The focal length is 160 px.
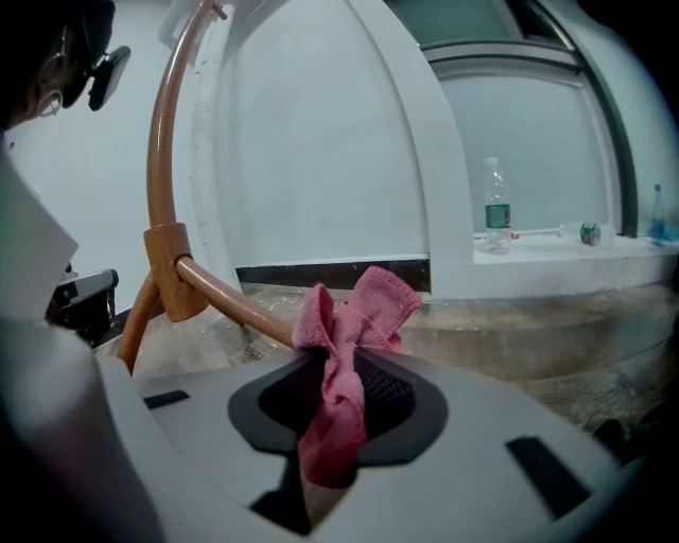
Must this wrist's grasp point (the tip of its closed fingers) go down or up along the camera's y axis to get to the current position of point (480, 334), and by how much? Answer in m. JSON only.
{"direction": "down", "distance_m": 0.052}

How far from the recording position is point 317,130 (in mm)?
366

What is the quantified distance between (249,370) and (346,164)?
0.446 meters

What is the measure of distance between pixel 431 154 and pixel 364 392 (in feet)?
1.318

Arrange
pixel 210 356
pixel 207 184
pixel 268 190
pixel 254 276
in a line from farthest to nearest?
pixel 254 276
pixel 268 190
pixel 207 184
pixel 210 356

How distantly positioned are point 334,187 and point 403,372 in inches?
17.31

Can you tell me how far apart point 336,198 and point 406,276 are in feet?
0.901

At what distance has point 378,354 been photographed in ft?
0.297

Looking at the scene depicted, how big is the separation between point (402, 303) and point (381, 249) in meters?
0.308

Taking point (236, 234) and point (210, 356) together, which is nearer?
point (210, 356)

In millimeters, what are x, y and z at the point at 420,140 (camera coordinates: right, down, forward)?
(169, -273, 260)

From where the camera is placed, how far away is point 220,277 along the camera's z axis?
1.472 feet

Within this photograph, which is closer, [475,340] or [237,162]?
[475,340]

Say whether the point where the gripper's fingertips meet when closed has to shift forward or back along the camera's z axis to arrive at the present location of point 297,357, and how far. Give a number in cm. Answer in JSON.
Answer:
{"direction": "back", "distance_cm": 2.1}

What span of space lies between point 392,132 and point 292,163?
31.5 centimetres

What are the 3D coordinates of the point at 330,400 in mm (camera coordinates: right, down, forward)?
(-7, 90, 93)

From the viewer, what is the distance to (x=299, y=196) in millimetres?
474

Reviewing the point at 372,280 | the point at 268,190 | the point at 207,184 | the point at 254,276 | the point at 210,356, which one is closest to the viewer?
the point at 372,280

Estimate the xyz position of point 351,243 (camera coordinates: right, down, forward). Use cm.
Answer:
(3.2, -7.6, 43.8)

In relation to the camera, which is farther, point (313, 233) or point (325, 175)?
point (313, 233)

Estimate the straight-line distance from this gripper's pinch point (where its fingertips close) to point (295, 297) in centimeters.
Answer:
43.9

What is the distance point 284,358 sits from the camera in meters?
0.082

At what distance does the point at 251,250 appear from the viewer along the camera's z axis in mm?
713

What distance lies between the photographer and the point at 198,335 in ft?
1.161

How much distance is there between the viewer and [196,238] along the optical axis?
407 mm

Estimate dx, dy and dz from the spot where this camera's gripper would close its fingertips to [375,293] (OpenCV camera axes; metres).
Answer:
(0.032, -0.037, 0.008)

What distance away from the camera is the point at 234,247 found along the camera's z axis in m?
0.803
